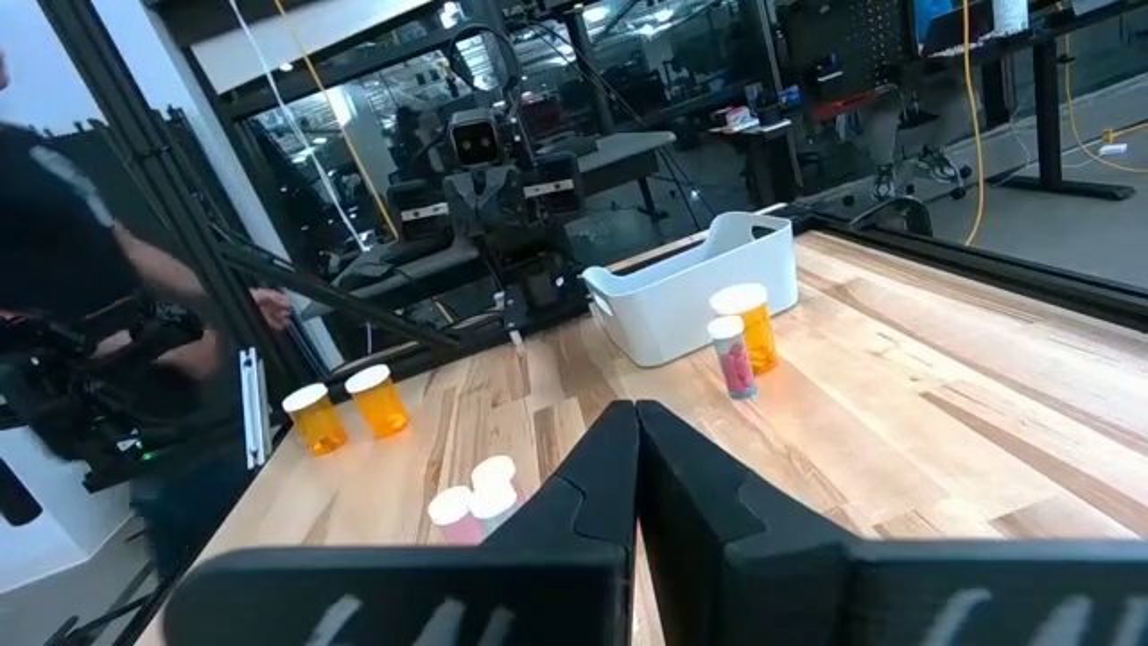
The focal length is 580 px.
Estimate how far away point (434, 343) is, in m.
0.74
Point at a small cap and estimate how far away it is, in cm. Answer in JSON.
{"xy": [743, 296], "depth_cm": 48.2}
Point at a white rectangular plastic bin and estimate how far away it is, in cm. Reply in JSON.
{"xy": [652, 313], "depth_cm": 52.3}
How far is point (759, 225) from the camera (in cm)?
60.6
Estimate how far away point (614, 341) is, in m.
0.63
